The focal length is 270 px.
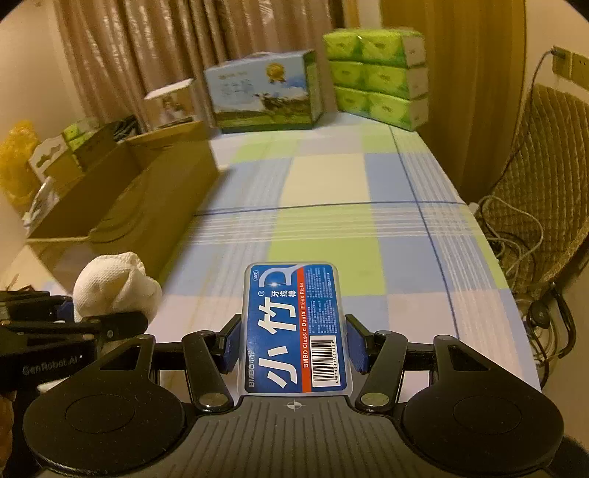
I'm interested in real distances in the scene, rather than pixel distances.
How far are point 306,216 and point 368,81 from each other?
0.451 metres

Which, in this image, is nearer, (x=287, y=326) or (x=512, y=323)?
(x=287, y=326)

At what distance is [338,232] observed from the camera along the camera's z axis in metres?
0.383

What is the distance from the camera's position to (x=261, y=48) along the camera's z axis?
1.198 m

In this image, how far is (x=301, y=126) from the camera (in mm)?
651

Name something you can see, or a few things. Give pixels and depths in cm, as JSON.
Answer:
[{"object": "blue label", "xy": [296, 327], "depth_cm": 12.2}]

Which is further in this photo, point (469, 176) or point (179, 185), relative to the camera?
point (469, 176)

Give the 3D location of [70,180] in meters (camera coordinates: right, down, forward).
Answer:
(-1.074, -0.360, 0.974)

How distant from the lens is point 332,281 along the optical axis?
14.0 centimetres

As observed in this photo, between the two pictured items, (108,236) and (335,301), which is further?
(108,236)

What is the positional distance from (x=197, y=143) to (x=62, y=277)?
33.5 cm

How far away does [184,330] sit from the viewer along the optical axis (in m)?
0.301

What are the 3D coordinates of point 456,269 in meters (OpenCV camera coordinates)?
(0.206, 0.018, 0.303)

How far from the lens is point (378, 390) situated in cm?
6.2

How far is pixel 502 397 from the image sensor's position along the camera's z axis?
0.154 ft

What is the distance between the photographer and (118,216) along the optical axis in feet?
0.933

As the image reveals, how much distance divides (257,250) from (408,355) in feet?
1.023

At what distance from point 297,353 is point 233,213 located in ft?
1.217
